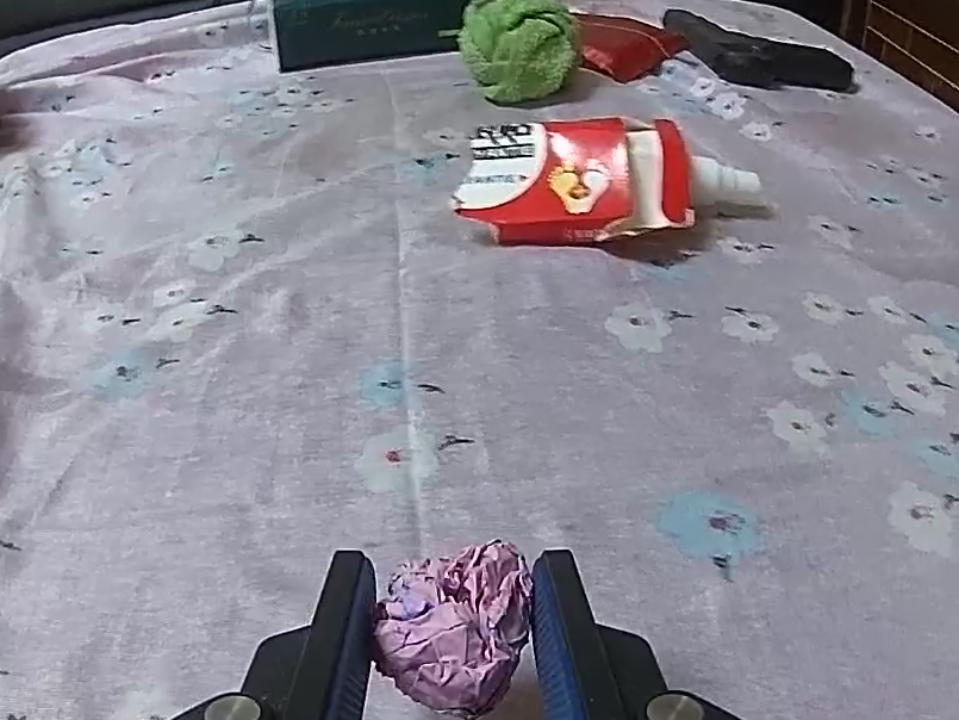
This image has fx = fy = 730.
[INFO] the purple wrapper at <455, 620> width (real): 0.9in.
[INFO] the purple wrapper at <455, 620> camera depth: 4.1in.
